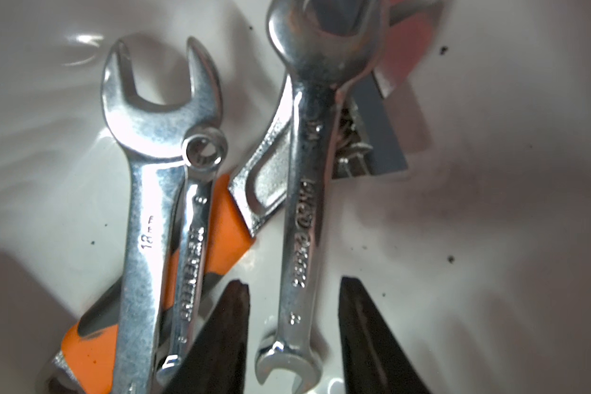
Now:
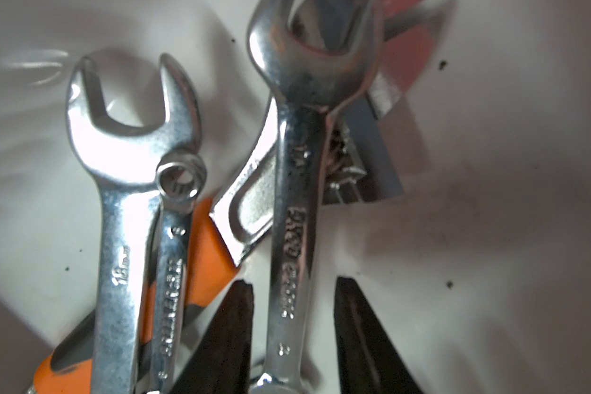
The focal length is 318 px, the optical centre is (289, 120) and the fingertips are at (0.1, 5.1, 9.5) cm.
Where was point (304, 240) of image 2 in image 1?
[314, 212]
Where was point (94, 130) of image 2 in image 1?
[126, 106]
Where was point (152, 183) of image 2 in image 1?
[177, 155]
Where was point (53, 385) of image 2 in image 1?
[79, 350]
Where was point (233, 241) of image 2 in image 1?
[249, 213]
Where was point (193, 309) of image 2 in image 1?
[211, 277]
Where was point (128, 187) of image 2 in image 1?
[155, 159]
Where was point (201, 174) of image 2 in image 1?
[223, 147]
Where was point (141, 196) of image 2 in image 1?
[168, 167]
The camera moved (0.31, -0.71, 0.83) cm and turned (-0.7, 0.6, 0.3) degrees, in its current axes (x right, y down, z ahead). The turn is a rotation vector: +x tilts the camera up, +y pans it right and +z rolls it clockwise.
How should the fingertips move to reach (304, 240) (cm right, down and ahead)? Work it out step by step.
In image 1: (314, 212)
Lens distortion: small
With the camera's turn undone = (314, 212) rotated by (0.7, -0.6, -0.3) degrees = (311, 208)
Parallax in y = 208 - 240 = -32 px
Pixels from centre = 208 - 120 = 88 px
Depth = (focal length * move down - pixels from centre * move ahead) / parallax = (318 * (-0.71) - 88 * 0.83) / (-32) = (-225.78 - 73.04) / (-32) = -298.82 / (-32) = 9.3 cm
Right of the camera ~ 0.4 cm
Down from the camera ~ 3.3 cm
Offset = (right, down, depth) - fingertips = (0.4, 3.3, 9.3) - (0.1, 5.1, 9.5) = (0.3, -1.8, -0.2) cm
Between the fingers? maybe
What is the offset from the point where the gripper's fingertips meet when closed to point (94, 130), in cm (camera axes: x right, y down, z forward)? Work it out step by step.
In image 1: (126, 106)
Lens distortion: small
With the camera's turn undone = (126, 106) rotated by (0.7, -0.6, -0.3) degrees = (122, 103)
Parallax in x = 122 - 94 = 28 px
Pixels from centre = 122 - 289 = -167 px
Depth = (focal length * move right - pixels from centre * move ahead) / parallax = (318 * 0.31 - (-167) * 0.83) / 28 = (98.58 - (-138.61)) / 28 = 237.19 / 28 = 8.5 cm
Right of the camera = (x - centre x) * depth / focal length = (94 - 289) * 8.5 / 318 = -5.2 cm
Down from the camera = (y - centre y) * depth / focal length = (130 - 120) * 8.5 / 318 = 0.3 cm
Offset = (right, down, depth) - fingertips = (-5.2, 0.3, 8.5) - (0.1, 5.1, 9.5) = (-5.3, -4.8, -1.0) cm
Between the fingers? no
